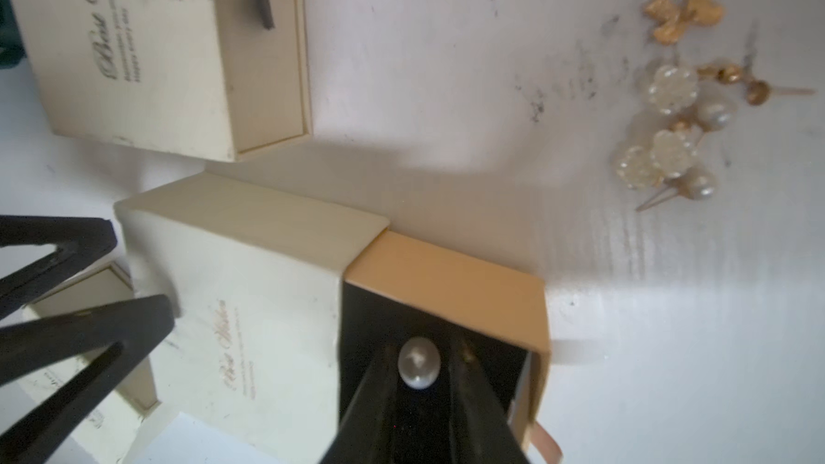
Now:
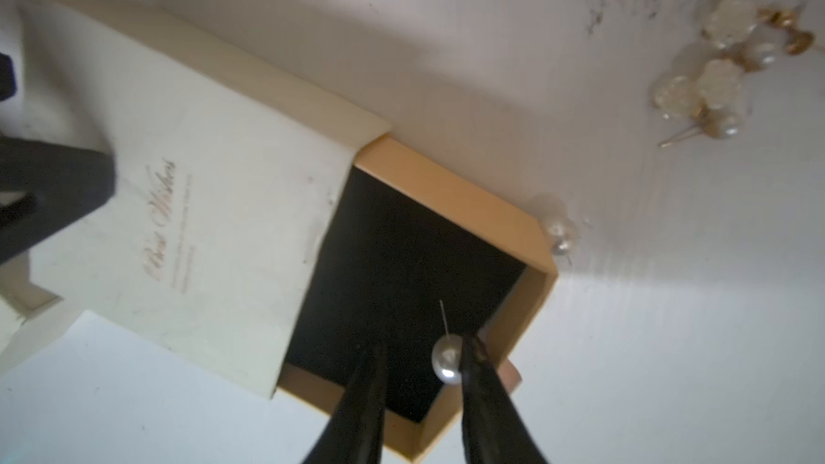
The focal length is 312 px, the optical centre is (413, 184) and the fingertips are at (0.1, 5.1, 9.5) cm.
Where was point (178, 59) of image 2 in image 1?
[208, 229]
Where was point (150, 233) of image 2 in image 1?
[221, 354]
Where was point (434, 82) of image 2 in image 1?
[413, 176]
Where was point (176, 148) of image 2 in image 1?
[223, 291]
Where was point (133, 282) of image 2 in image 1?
[219, 393]
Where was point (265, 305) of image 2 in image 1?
[311, 404]
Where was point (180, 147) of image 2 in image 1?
[225, 290]
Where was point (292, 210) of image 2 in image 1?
[308, 325]
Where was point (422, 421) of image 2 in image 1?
out of view
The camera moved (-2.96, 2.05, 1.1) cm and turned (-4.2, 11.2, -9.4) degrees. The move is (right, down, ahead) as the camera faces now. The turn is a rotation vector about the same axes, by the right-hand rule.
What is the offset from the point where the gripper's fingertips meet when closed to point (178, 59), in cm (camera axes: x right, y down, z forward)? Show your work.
Same point in image 1: (208, 229)
Lens distortion: small, but non-square pixels can throw off triangulation
Depth: about 7.8 cm
Right of the camera: about -5.9 cm
Down from the camera: about -2.9 cm
Offset = (right, down, depth) - fingertips = (-5.9, -2.9, 7.8) - (0.1, 5.1, 9.5) = (-6.0, -8.0, -1.7) cm
If I closed now, would that point be between the fingertips? no
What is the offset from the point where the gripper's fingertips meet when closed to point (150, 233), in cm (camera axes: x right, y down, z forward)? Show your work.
Same point in image 1: (221, 354)
Lens distortion: small, but non-square pixels can throw off triangulation
Depth: about 9.5 cm
Right of the camera = (x - centre x) * depth / focal length = (150 - 413) * 9.5 / 312 = -8.0 cm
Down from the camera = (y - centre y) * depth / focal length = (233 - 184) * 9.5 / 312 = 1.5 cm
Offset = (right, down, depth) - fingertips = (-8.0, 1.5, 9.5) - (0.1, 5.1, 9.5) = (-8.1, -3.6, 0.0) cm
If I closed now, would that point be between the fingertips? no
